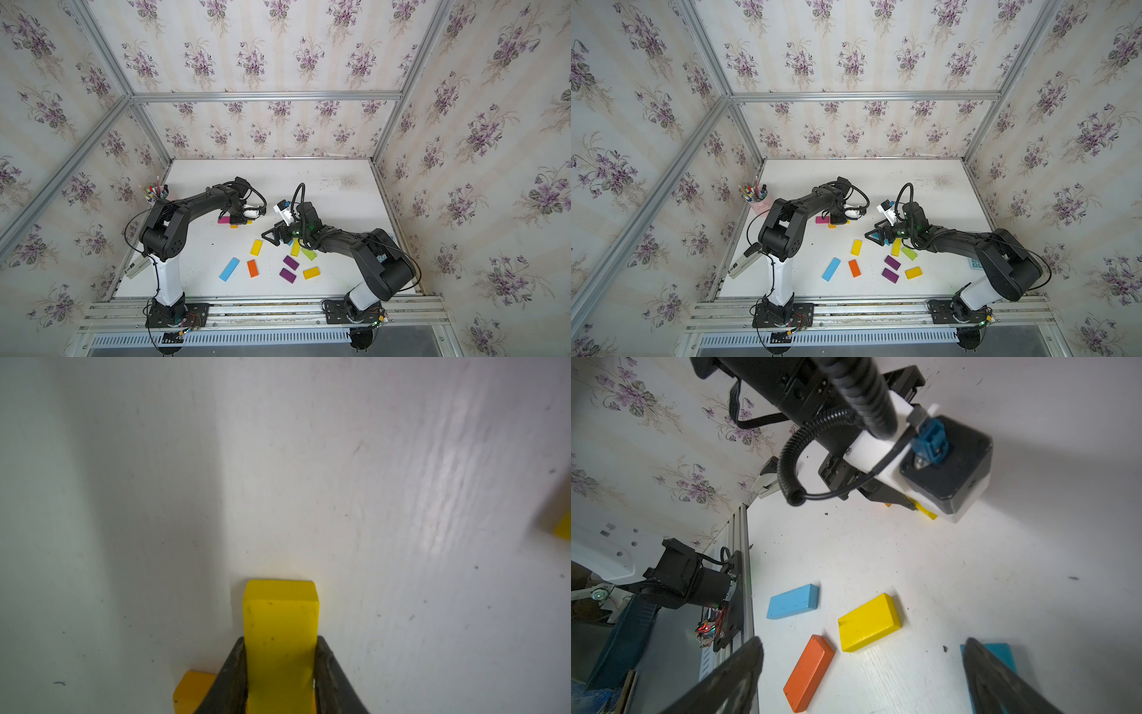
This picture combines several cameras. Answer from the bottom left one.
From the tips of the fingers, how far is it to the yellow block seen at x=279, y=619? 2.4 cm
